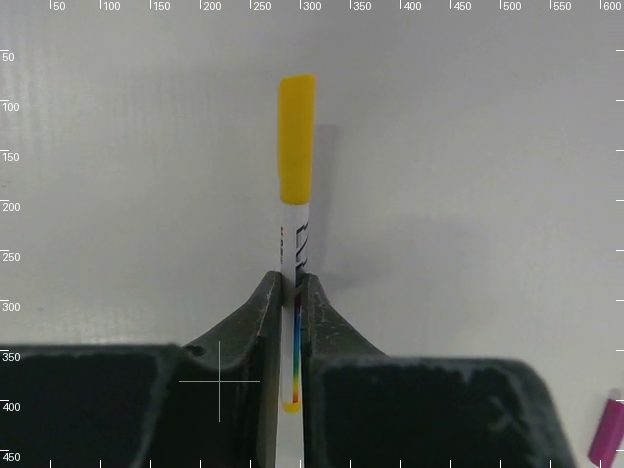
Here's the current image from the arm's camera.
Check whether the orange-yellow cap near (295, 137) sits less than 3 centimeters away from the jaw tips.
no

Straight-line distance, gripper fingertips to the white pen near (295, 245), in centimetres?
about 2.1 centimeters

